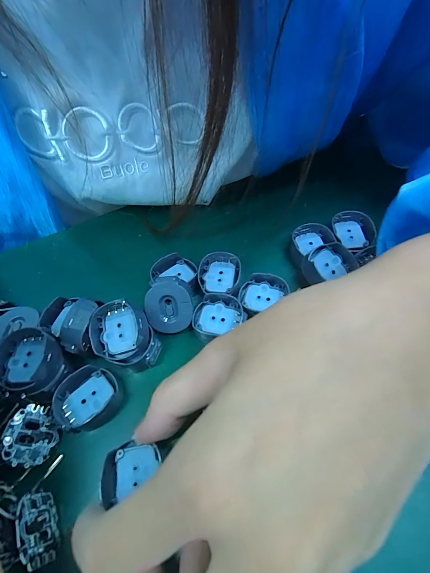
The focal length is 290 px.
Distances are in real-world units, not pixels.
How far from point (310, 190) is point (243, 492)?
0.598 ft

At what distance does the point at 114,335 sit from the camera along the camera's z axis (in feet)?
0.481

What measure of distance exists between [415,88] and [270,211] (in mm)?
99

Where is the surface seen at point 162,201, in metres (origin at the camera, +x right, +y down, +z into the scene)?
(-0.036, -0.058, 0.196)

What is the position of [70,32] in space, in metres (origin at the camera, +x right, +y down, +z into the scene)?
(-0.065, -0.115, 0.127)

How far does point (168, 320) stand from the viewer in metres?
0.155

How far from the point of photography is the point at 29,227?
21.6cm

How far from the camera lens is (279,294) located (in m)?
0.161

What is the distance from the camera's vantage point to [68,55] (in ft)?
0.447

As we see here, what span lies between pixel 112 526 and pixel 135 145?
18.0 cm

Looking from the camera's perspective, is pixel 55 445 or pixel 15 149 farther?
pixel 15 149

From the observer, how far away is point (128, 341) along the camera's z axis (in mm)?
145

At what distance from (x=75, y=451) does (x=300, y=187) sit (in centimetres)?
20.0

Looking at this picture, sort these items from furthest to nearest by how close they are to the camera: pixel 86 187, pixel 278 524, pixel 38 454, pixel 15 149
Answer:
pixel 86 187 > pixel 15 149 > pixel 38 454 > pixel 278 524

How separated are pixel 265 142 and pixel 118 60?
8.6cm

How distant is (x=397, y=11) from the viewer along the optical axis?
11.5 cm

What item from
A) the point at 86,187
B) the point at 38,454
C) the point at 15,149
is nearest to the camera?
the point at 38,454

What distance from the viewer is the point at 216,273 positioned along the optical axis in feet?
0.567

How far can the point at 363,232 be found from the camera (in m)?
0.176

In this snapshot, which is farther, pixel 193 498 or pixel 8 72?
pixel 8 72

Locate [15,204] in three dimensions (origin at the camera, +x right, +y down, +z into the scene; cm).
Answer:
(-13.6, -5.6, 19.7)

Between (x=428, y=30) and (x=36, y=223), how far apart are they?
0.825 feet

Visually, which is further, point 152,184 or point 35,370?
point 152,184
